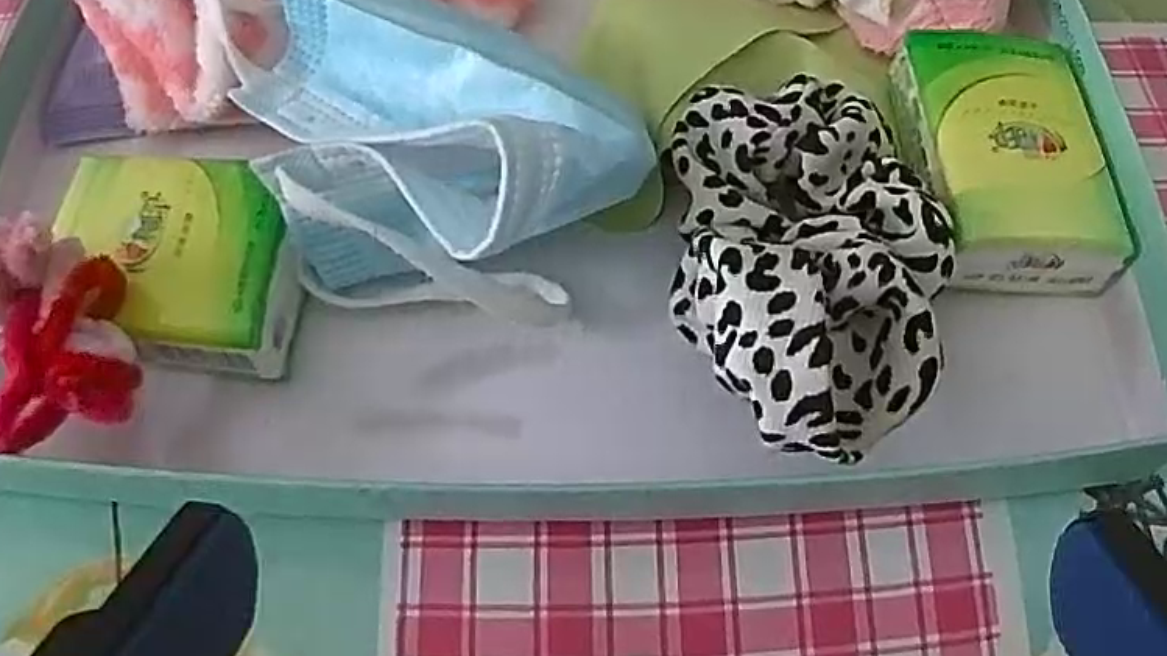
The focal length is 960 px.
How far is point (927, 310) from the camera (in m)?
0.17
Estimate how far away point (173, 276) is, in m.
0.19
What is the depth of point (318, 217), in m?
0.18
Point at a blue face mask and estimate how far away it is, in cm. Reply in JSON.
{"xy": [441, 141], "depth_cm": 16.8}
